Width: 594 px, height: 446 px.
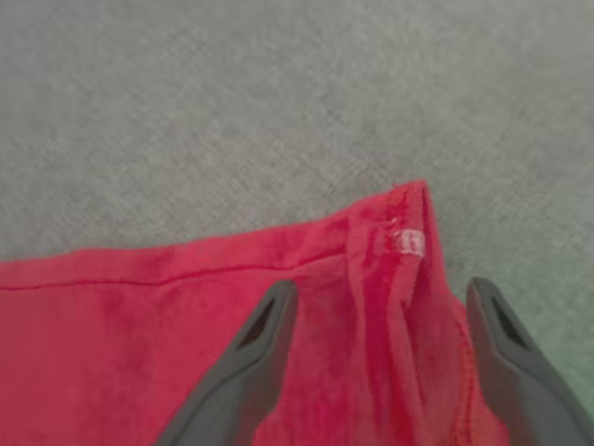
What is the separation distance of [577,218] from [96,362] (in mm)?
160

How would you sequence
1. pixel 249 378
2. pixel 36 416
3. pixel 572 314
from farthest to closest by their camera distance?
pixel 36 416 → pixel 572 314 → pixel 249 378

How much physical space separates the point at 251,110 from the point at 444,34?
0.078m

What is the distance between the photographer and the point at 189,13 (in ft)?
0.567

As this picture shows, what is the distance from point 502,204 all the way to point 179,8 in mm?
147

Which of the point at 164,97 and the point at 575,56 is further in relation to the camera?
the point at 164,97

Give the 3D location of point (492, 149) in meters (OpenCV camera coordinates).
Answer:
(0.067, -0.025, 0.134)

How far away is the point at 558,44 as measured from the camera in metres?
0.135

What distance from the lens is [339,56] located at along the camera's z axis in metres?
0.155

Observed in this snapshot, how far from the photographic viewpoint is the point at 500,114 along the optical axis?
0.136m

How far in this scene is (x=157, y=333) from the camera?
0.463 feet

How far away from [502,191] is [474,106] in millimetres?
33

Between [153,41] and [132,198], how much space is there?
64mm

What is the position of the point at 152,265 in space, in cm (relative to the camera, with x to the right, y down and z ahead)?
(-4.7, 1.4, 14.7)

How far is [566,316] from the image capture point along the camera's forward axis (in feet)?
0.370

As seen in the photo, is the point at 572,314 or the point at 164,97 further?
the point at 164,97

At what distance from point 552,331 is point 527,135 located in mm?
66

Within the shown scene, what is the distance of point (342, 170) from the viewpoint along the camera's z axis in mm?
143

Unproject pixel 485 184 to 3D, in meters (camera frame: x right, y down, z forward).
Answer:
(0.063, -0.013, 0.131)

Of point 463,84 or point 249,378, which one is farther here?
point 463,84

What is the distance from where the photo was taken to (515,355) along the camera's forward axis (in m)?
0.075

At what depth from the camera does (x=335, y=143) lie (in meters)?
0.146

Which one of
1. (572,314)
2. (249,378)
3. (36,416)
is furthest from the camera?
(36,416)
